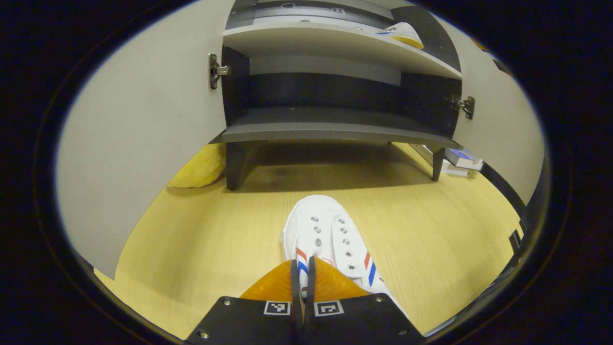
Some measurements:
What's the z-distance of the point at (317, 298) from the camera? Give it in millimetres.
72 mm.
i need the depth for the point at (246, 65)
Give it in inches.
12.4 in.
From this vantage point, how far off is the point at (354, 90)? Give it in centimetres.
42.6 cm.
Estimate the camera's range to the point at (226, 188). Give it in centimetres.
29.7 cm.
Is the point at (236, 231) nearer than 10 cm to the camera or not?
No.
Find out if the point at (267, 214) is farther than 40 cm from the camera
No.
